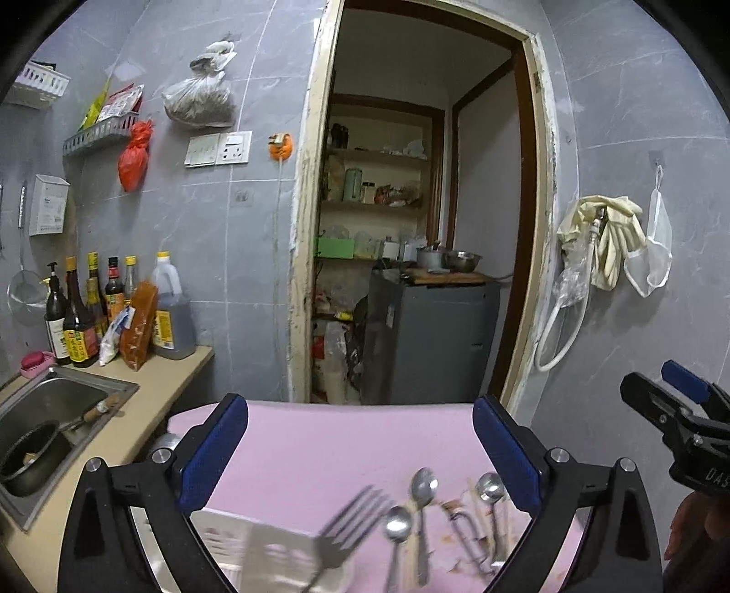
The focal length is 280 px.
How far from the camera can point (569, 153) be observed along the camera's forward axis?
60.9 centimetres

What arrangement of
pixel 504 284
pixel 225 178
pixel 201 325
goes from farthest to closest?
pixel 504 284 > pixel 201 325 > pixel 225 178

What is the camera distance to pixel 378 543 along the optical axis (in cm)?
23.6

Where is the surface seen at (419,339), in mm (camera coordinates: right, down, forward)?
(239, 88, 1136)

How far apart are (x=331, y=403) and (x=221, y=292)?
126.6cm

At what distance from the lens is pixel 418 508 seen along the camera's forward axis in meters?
0.289

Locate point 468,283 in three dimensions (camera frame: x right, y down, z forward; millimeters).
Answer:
(470, -152, 1161)

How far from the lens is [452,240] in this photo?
1.747 metres

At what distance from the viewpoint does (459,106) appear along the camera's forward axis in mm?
1429

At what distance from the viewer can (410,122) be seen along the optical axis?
1718 millimetres

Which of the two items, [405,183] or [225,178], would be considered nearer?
[225,178]

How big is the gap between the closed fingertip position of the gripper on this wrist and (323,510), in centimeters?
24.6

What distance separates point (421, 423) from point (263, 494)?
0.900ft

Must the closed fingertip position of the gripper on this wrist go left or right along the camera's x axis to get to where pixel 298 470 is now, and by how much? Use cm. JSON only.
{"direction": "left", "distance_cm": 8.1}

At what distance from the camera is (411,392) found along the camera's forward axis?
121.7 centimetres

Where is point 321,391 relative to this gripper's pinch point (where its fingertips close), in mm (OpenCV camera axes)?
(-247, 427, 1588)

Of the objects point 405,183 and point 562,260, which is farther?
point 405,183

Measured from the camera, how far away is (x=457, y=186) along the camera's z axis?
1630mm

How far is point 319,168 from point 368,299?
38.96 inches

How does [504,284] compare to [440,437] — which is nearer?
[440,437]

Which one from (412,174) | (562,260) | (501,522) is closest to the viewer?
(501,522)

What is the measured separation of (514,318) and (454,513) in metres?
0.752

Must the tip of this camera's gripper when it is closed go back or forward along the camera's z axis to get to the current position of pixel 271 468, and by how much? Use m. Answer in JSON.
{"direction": "forward", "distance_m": 0.184}

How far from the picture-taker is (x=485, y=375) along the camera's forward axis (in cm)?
127.1

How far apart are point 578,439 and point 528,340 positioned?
37.9cm

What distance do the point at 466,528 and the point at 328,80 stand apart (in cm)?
95.8

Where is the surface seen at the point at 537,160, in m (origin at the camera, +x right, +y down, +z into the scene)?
(0.572, -0.510, 0.669)
